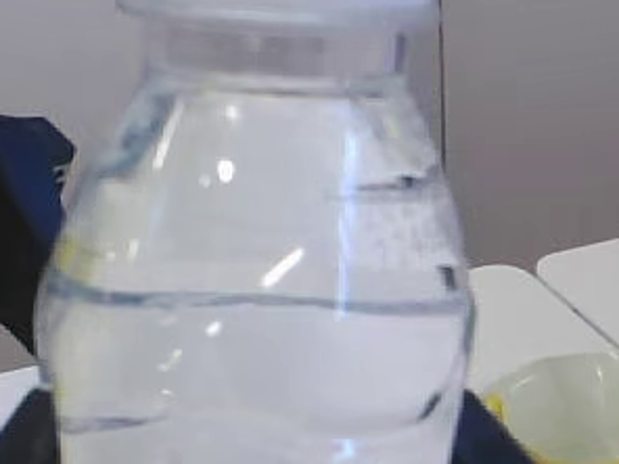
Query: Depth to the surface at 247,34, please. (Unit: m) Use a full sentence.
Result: Measured from the camera, the surface at 247,34 is 0.091 m away.
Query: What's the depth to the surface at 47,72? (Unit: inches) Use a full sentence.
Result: The z-distance from the camera to the surface at 47,72 is 50.3 in.
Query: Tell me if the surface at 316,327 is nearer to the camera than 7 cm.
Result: Nope
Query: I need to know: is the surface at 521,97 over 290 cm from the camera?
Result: Nope
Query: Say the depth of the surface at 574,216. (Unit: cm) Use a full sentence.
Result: The surface at 574,216 lies at roughly 163.0 cm from the camera.
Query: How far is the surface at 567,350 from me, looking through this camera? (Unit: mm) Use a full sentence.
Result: Measured from the camera, the surface at 567,350 is 795 mm away.
